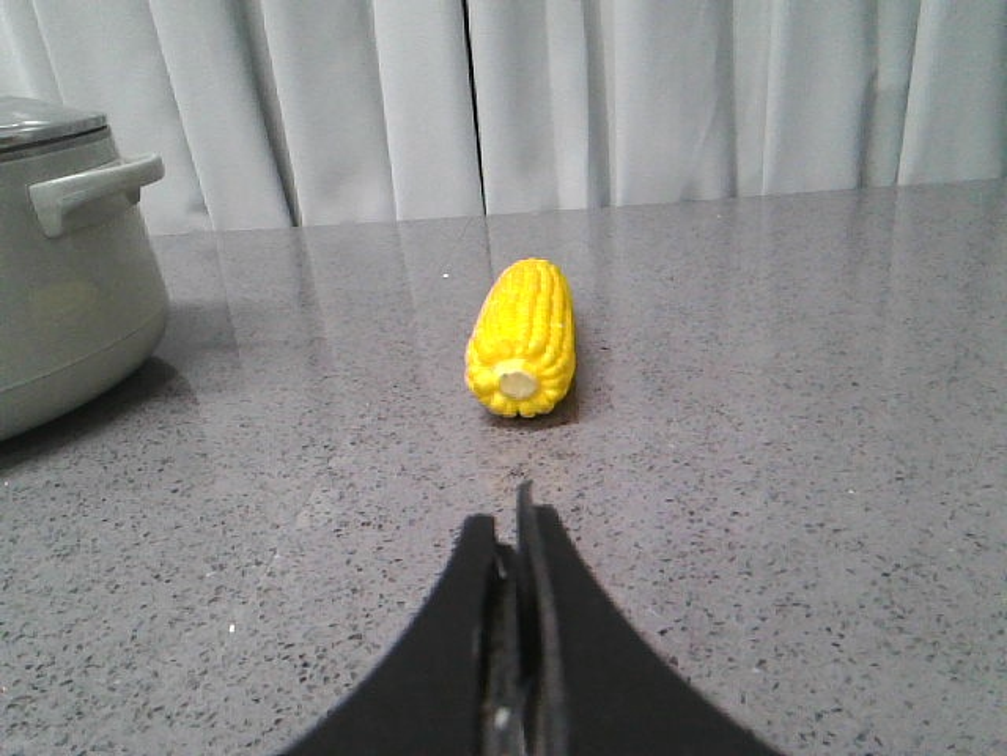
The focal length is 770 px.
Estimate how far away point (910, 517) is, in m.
0.27
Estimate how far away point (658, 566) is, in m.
0.26
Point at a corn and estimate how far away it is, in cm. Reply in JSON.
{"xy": [521, 337], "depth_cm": 34.8}
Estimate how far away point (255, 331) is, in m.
0.52
